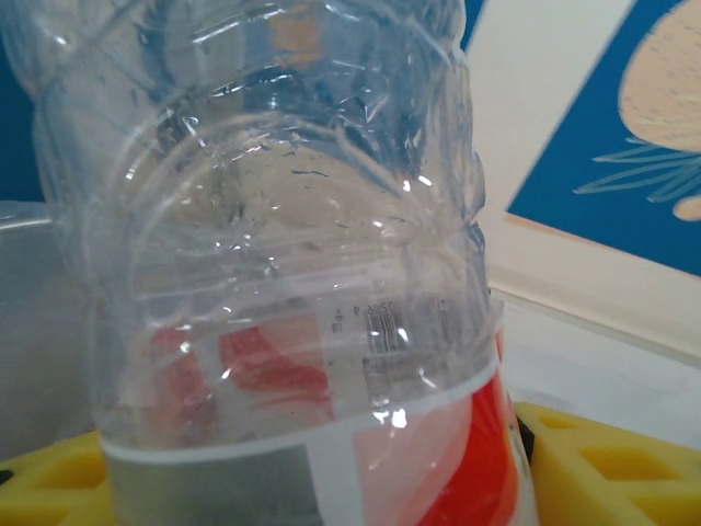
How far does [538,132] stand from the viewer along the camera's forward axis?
19.07 inches

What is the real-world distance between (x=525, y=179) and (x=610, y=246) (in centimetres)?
15.3

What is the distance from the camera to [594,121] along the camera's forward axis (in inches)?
18.10

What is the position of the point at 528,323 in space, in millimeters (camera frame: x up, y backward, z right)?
(-89, -619, 256)

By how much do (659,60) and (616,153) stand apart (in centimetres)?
10.0

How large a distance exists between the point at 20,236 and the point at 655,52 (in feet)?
1.74

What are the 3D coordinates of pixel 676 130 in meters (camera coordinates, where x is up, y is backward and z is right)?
(0.137, -0.444, 0.339)

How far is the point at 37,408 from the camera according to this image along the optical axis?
29.8cm

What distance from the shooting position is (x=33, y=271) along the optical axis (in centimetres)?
24.5

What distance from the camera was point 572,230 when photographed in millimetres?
560

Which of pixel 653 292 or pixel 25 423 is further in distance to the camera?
pixel 653 292

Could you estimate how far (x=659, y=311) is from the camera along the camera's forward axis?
612 mm

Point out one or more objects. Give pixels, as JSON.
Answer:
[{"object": "red-label bottle", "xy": [297, 330]}]

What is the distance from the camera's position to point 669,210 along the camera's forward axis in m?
0.51

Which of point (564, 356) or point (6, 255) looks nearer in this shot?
point (6, 255)

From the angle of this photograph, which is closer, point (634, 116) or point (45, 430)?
point (45, 430)

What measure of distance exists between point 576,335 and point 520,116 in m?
0.33

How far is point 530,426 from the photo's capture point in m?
0.08
